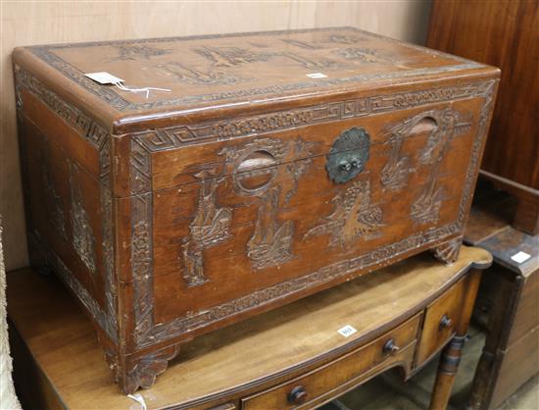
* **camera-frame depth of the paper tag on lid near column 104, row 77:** 181.0 centimeters
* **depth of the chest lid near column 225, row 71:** 195.9 centimeters
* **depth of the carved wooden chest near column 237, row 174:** 182.3 centimeters
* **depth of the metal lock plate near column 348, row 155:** 198.7 centimeters
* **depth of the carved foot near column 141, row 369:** 184.0 centimeters
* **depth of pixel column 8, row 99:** 205.5 centimeters
